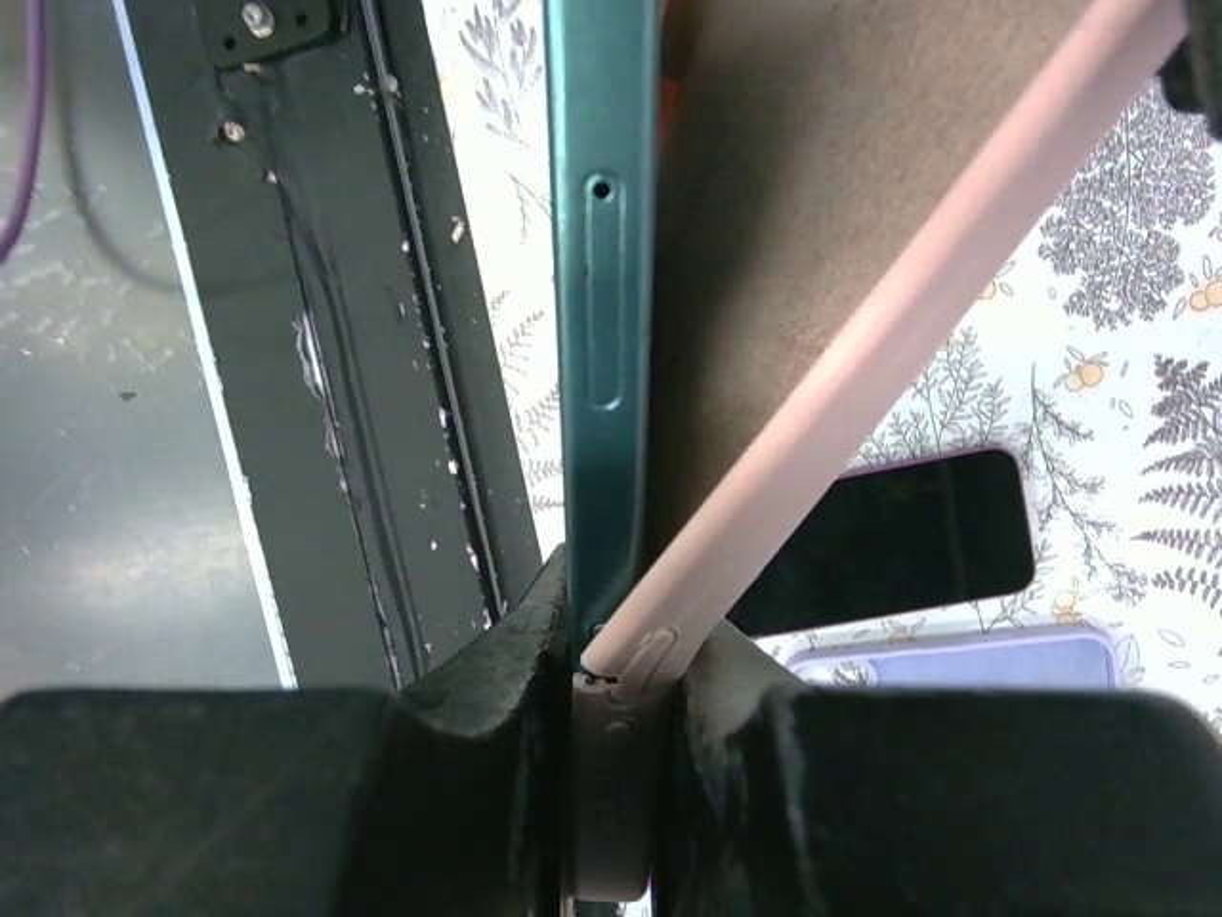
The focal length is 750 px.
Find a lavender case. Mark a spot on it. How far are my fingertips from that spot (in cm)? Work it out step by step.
Where the fingertips would meet: at (609, 564), depth ≈ 14.9 cm
Lavender case: at (1051, 658), depth ≈ 34.8 cm
Forward = object depth − fingertip depth = 34.8 − 14.9 = 19.9 cm
Right of the fingertips ≈ 20.5 cm
Down from the fingertips ≈ 7.1 cm
Straight-line distance = √(forward² + right² + down²) = √(19.9² + 20.5² + 7.1²) = 29.4 cm
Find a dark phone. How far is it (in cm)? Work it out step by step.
Position in the image: (930, 533)
Edge pixels: (863, 475), (887, 614)
Span in the image = √((887 − 863)² + (614 − 475)²) = 141 px
Actual span ≈ 6.8 cm
Distance from the camera = focal length × actual span ÷ span in the image = 750 × 6.8 ÷ 141 = 36.2 cm
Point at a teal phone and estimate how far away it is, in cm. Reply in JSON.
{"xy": [604, 46], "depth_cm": 6.7}
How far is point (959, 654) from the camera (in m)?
0.355
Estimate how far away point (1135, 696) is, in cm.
3.4
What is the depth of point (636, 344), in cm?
7.8
